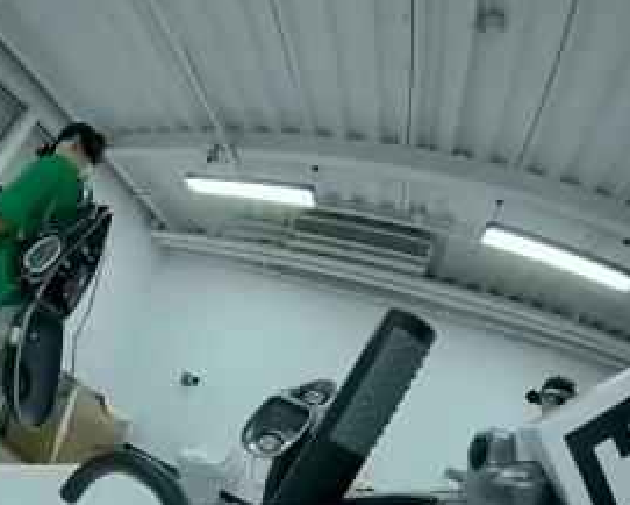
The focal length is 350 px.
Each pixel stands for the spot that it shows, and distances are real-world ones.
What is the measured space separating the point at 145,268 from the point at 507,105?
4.16 m

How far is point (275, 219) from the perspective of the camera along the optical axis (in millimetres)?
4015

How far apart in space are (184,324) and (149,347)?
1.788 feet

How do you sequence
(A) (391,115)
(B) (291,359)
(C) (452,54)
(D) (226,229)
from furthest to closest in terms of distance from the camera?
(D) (226,229) → (B) (291,359) → (A) (391,115) → (C) (452,54)

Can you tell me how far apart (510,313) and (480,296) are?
0.33 m

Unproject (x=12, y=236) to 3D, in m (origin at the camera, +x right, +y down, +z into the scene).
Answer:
(-1.049, -0.127, 1.009)

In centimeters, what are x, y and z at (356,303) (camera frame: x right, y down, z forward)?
(46.5, 54.7, 385.7)

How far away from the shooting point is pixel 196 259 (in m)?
4.48

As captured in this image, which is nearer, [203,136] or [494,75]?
[494,75]

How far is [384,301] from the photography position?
381.1cm

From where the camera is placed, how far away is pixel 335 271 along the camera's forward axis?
12.141 feet

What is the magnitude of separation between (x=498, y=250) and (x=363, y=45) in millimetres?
2116

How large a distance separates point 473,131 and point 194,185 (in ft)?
7.58

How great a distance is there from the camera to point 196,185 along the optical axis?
3.21 m

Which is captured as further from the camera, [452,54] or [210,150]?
[210,150]

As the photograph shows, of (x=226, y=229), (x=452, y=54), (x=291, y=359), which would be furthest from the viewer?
(x=226, y=229)

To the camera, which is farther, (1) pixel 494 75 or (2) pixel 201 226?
(2) pixel 201 226

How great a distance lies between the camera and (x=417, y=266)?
10.999 feet

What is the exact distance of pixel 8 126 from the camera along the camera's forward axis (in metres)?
2.54

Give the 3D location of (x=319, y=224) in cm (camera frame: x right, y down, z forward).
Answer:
(4.5, -26.7, 344.3)

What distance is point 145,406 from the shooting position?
3.53 m

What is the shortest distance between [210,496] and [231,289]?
7.841 ft

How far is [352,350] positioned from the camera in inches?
141.31
